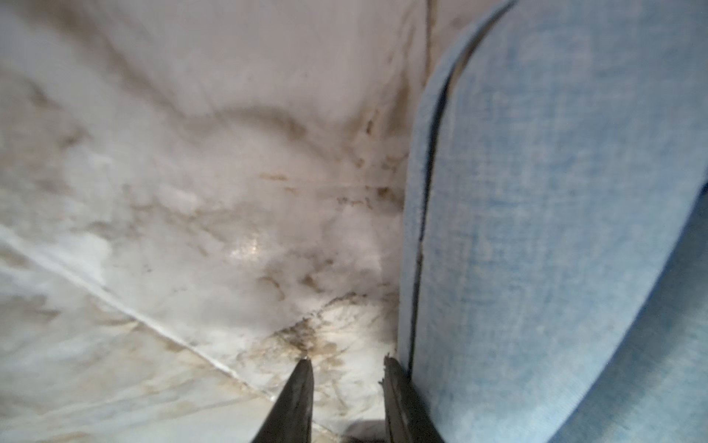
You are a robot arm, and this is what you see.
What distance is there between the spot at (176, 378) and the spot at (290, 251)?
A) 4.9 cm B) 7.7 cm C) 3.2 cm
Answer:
B)
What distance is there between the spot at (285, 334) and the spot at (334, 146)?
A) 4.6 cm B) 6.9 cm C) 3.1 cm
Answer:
B)
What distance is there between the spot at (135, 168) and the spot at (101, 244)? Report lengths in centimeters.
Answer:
2.8 cm.
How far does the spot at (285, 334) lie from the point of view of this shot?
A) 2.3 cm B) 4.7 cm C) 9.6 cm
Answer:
C)
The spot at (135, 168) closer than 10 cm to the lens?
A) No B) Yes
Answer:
B)
